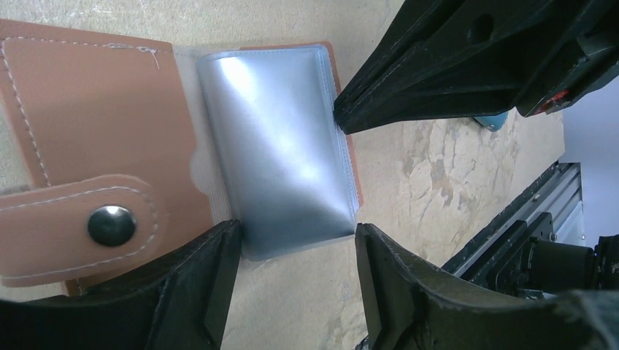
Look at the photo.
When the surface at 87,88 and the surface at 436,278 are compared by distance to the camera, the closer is the surface at 436,278.
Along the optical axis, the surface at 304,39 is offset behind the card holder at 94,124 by 6.9 cm.
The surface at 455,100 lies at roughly 14.8 cm from the camera.
